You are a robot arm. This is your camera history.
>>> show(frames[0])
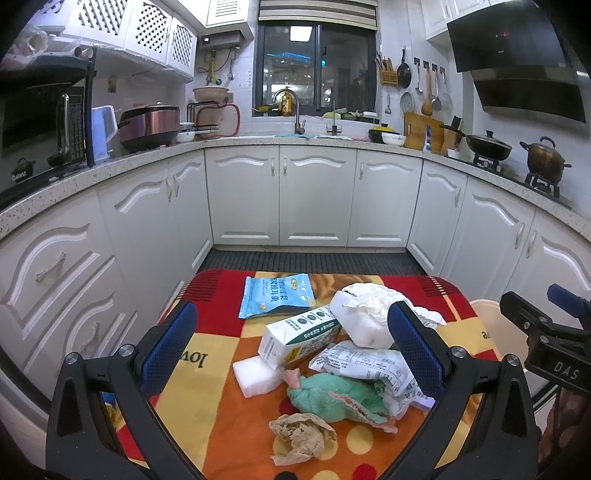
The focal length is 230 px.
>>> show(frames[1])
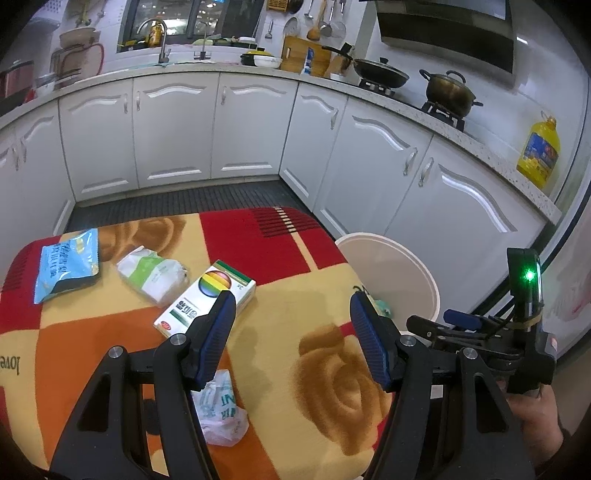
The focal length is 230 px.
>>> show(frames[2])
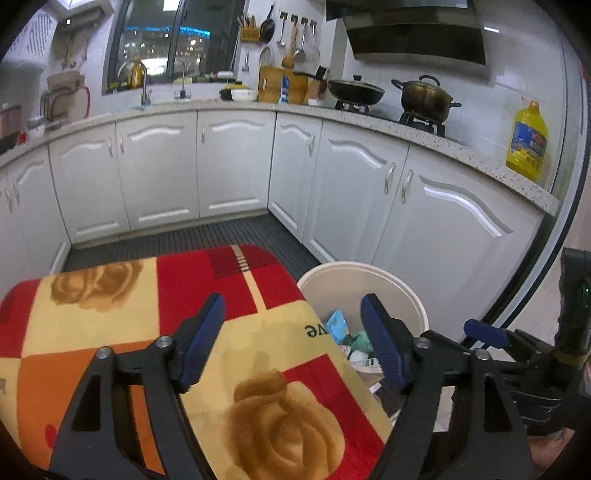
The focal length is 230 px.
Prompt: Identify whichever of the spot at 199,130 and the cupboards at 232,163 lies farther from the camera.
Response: The cupboards at 232,163

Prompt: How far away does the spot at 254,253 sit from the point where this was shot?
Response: Around 36.8 centimetres

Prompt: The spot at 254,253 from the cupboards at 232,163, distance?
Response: Around 104.0 centimetres

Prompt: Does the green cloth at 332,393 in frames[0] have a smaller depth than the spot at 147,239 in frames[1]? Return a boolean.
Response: True

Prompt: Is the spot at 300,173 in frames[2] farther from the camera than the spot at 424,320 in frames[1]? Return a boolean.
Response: True

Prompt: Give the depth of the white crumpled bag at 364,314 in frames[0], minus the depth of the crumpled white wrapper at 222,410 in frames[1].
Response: 10.8 centimetres

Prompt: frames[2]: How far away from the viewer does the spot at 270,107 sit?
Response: Around 113.5 centimetres

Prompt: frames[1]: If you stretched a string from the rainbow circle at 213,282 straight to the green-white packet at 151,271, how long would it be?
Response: Around 7.2 centimetres

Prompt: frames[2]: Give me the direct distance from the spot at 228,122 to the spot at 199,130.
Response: Around 16.8 centimetres

